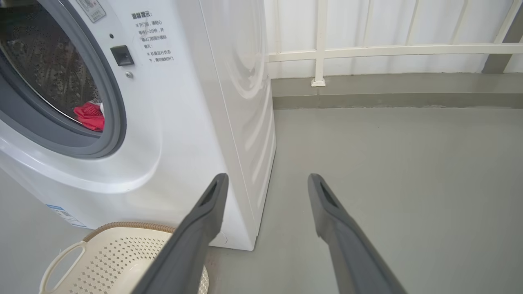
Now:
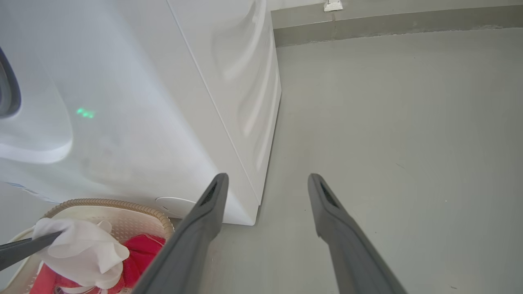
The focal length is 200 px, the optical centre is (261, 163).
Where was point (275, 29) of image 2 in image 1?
[273, 97]
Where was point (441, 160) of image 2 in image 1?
[395, 206]
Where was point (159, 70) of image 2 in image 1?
[222, 152]
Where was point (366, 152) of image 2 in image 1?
[340, 197]
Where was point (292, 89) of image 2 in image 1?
[285, 145]
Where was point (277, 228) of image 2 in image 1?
[270, 255]
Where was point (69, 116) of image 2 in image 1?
[156, 166]
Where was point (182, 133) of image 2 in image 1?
hidden
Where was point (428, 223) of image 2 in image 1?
[383, 253]
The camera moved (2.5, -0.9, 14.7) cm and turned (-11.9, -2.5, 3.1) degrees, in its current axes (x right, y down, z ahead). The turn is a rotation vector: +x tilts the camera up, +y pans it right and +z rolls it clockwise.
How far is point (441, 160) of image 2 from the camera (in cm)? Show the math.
Match in image 1: (395, 206)
Lens distortion: too large to triangulate
Depth by eye ~ 43.2 cm
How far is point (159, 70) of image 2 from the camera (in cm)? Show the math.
Match in image 1: (222, 152)
Lens distortion: small
With the camera's turn undone = (222, 152) rotated by (11.9, 2.5, -3.1) degrees = (228, 111)
Shift in x = 228 - 159 = 69 px
Pixels from centre = 228 - 261 = -33 px
Depth = (focal length * move right - pixels from centre * move ahead) / shift = (200 * 2.5 - (-33) * 14.7) / 69 = (500 - (-485.1)) / 69 = 985.1 / 69 = 14.3 cm
